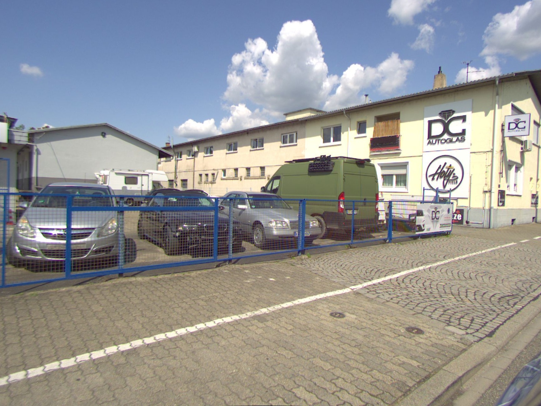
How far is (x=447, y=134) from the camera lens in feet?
60.8

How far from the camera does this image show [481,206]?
1742 centimetres

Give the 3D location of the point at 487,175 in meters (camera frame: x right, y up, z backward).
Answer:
(11.04, 1.35, -17.22)

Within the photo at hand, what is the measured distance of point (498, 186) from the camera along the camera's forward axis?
16.8 metres

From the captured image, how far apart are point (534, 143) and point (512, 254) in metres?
14.0

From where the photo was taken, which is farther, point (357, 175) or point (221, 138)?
point (221, 138)

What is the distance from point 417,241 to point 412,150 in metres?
11.0

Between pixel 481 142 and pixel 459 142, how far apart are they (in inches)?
41.8

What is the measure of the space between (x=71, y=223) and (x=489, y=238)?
13463 millimetres

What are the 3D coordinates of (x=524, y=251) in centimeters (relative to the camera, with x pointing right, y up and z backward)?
(716, -131, -955)

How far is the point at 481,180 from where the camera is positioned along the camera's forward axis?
1739 centimetres

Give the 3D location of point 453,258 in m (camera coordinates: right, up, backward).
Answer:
(4.43, -1.30, -8.21)

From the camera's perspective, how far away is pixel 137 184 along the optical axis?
26.5 metres

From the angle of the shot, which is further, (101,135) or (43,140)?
(101,135)

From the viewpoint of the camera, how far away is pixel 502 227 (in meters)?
16.9

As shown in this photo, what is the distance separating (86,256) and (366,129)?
20552 mm

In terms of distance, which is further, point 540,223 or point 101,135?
point 101,135

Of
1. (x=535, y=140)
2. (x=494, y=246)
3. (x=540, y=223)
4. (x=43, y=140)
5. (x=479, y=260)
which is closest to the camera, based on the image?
(x=479, y=260)

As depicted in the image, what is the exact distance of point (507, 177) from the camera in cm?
1746

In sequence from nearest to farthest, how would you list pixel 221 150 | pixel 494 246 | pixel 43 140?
1. pixel 494 246
2. pixel 43 140
3. pixel 221 150

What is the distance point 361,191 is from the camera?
1075 centimetres

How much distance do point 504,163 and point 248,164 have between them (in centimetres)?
2064

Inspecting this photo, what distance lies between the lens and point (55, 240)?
17.0 feet
